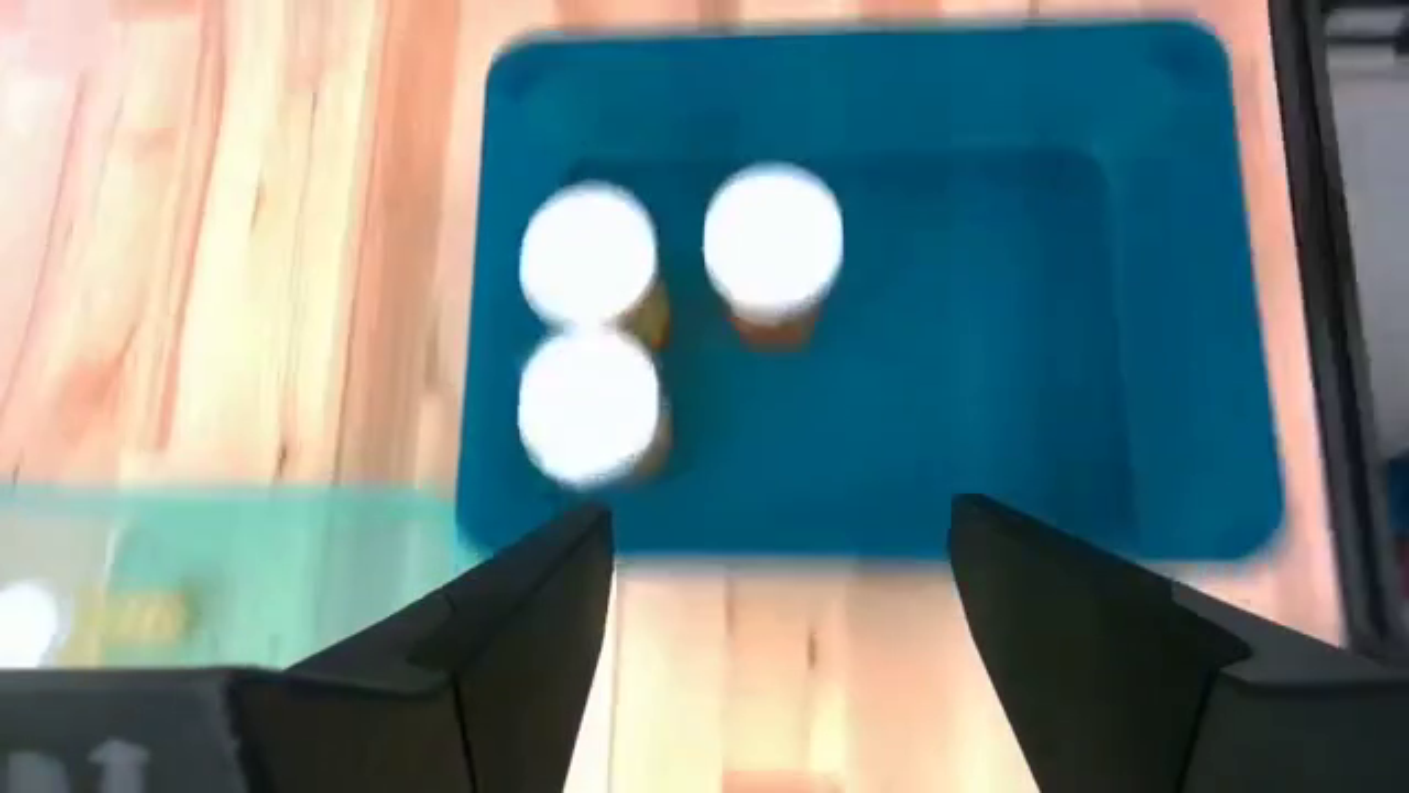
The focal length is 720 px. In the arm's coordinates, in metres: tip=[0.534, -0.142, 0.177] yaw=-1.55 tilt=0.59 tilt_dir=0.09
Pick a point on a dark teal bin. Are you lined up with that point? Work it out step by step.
Dark teal bin: pixel (1057, 289)
Spot straight below the gripper: (762, 556)
Offset right in the image ≈ 0.127 m
Offset up in the image ≈ 0.109 m
Image right, in the arm's axes = (cos(yaw), sin(yaw)) = (cos(-1.55), sin(-1.55)) = (0.021, -1.000)
Image up, in the arm's axes = (-sin(yaw), cos(yaw)) = (1.000, 0.021)
Move = offset right * image right + offset up * image up = 0.127 * (0.021, -1.000) + 0.109 * (1.000, 0.021) = (0.112, -0.125) m
New position = tip + move = (0.534, -0.142) + (0.112, -0.125) = (0.646, -0.267) m
Length of the move = sqrt(0.112^2 + (-0.125)^2) = 0.168 m
Lined up (within 0.02 m)? 0.168 >= 0.02, so no
